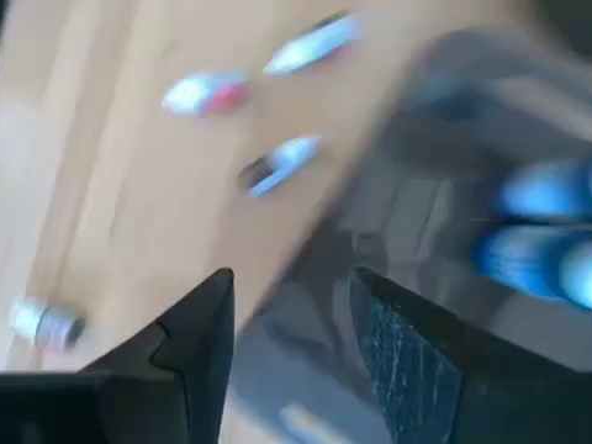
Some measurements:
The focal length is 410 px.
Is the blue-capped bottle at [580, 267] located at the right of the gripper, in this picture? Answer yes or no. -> Yes.
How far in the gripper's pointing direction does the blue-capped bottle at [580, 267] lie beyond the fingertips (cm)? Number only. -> 3.8
